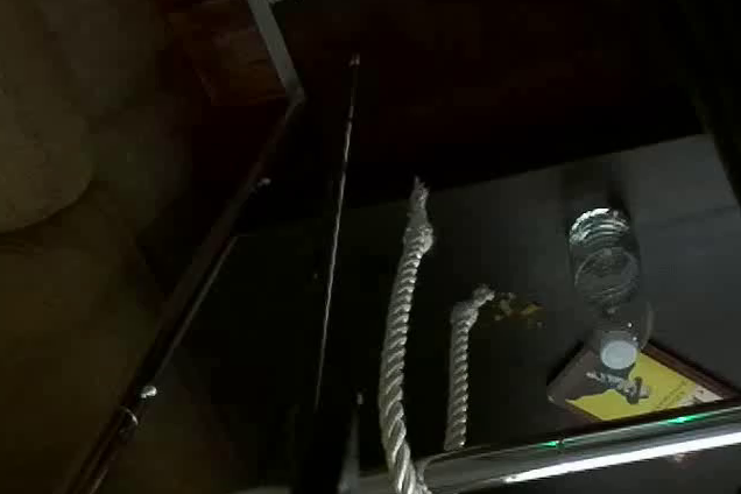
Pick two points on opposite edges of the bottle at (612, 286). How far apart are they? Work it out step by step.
Physical span ≈ 5.0 cm
Opposite edges: (580, 293), (640, 281)
Span in the image = √((640 - 580)² + (293 - 281)²) = 61 px
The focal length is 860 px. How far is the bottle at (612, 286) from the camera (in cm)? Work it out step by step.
Distance from the camera = focal length × physical span / span in the image = 860 × 5.0 / 61 = 70.5 cm
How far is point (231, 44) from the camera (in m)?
1.16
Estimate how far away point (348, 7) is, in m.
1.09
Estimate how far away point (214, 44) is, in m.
1.16
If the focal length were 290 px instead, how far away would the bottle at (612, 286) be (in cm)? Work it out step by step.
Distance from the camera = focal length × physical span / span in the image = 290 × 5.0 / 61 = 23.8 cm
